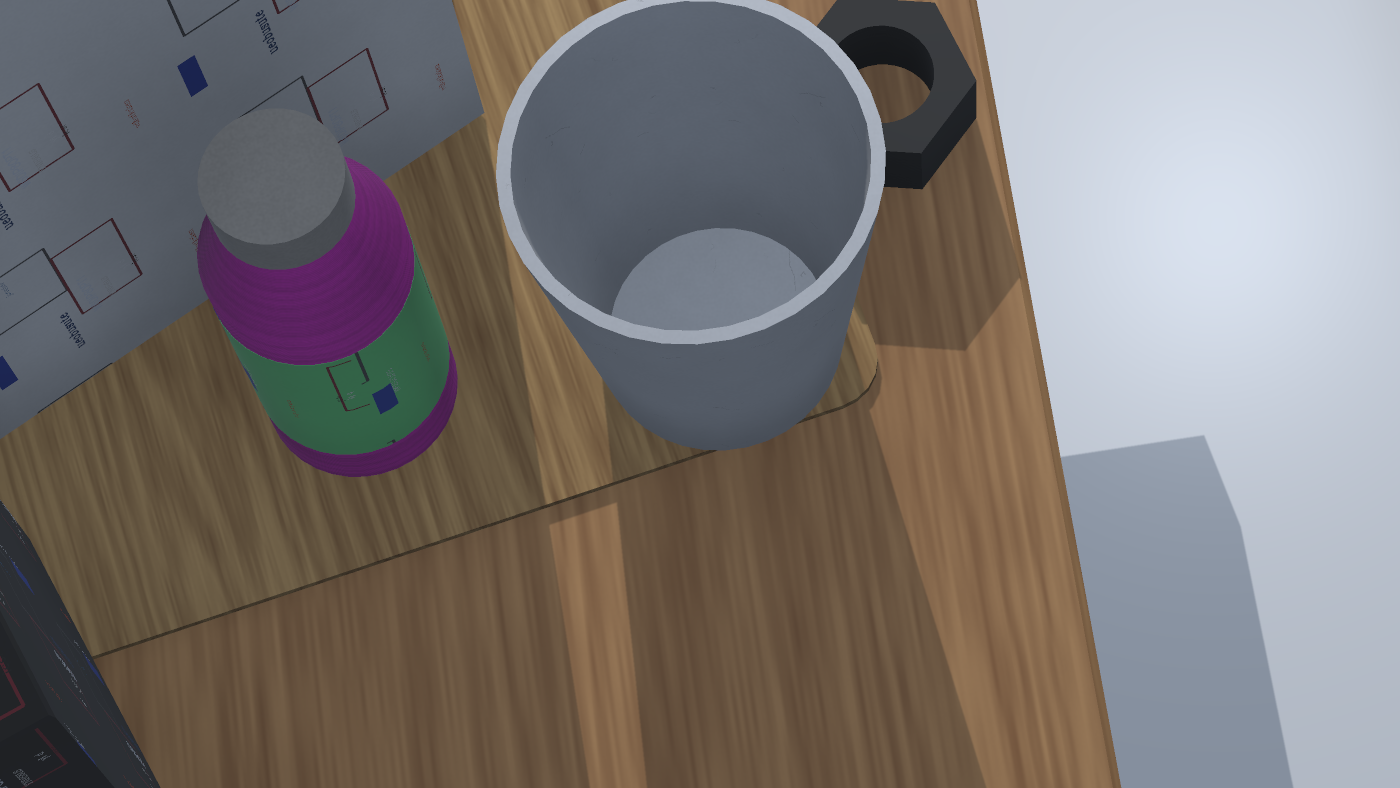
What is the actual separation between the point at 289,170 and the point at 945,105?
0.175m

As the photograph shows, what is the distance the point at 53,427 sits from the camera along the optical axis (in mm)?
855

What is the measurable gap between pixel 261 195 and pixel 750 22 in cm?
11.2

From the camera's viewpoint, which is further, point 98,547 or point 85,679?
point 98,547

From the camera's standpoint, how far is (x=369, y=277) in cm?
76.5

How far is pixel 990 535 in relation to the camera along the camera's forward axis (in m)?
0.831

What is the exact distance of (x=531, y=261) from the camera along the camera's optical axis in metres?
0.757

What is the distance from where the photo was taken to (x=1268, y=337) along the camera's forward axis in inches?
62.08

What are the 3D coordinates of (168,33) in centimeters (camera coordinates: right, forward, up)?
(-10.9, 75.7, 7.4)

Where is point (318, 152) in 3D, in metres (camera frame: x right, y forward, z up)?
(-0.077, 0.745, 0.049)

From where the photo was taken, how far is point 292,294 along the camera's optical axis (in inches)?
29.85

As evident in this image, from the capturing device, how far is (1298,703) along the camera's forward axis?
151.8 cm

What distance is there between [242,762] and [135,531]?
6.1 cm

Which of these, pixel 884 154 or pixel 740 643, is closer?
pixel 884 154

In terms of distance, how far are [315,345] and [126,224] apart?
0.216 feet

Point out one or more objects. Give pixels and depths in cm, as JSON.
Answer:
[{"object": "cup", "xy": [697, 208], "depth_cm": 84.8}]

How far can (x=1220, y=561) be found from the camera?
1.543 meters

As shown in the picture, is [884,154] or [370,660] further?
[370,660]
